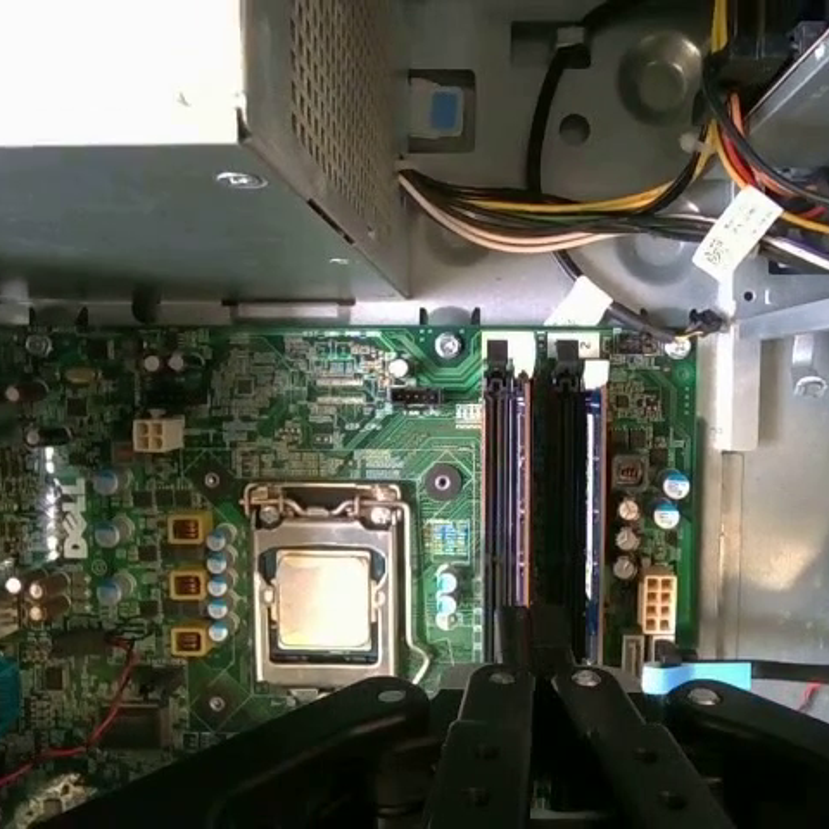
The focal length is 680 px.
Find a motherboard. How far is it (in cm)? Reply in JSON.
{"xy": [204, 527], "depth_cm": 21.6}
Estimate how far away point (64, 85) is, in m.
0.073
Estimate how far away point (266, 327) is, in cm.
21.8
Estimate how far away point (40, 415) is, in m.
0.220
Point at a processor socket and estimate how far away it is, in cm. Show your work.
Position in the image: (330, 543)
Opposite edges: (254, 585), (398, 585)
Span in the image = 398 - 254 = 144 px
True span ~ 4.6 cm
Depth = focal length * true span / span in the image = 680 * 4.6 / 144 = 21.7 cm
